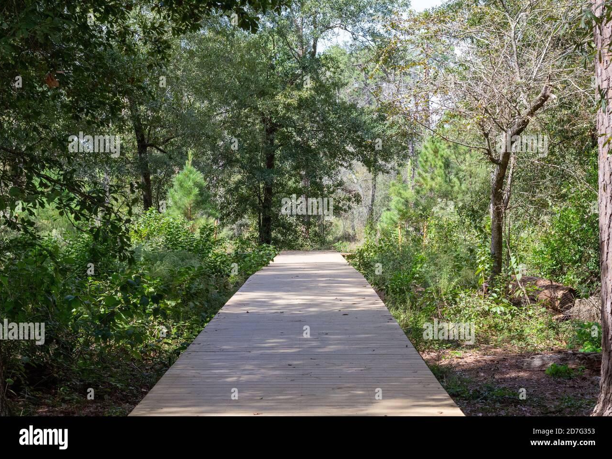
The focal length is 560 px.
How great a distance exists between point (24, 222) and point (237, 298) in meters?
4.18

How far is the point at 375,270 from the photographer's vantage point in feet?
46.1

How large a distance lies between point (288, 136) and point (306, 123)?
3.50 ft

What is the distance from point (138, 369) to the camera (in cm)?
670

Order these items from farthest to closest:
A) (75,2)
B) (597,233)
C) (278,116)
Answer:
1. (278,116)
2. (597,233)
3. (75,2)

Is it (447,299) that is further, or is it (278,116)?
(278,116)

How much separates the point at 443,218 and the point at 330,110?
18.1 feet

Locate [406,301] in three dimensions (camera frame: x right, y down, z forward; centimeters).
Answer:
(191, 137, 1062)

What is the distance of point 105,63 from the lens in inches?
227

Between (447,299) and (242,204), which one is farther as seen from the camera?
(242,204)

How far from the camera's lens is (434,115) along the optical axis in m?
9.67

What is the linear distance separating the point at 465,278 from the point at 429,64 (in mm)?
4093

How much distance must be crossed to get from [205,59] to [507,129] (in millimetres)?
11518

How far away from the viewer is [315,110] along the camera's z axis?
1976 cm

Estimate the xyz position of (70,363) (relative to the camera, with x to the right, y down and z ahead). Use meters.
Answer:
(-2.49, 1.42, 5.95)

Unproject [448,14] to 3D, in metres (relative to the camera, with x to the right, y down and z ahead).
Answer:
(2.47, -3.73, 9.75)

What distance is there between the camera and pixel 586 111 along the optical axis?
9100 millimetres

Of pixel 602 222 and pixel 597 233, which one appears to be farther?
pixel 597 233

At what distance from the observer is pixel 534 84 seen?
831 cm

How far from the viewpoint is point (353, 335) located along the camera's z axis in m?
6.21

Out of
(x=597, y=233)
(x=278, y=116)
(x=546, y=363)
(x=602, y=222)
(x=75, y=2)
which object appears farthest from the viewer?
(x=278, y=116)

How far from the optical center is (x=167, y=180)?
21996 millimetres

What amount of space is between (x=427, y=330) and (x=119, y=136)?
13.7 metres
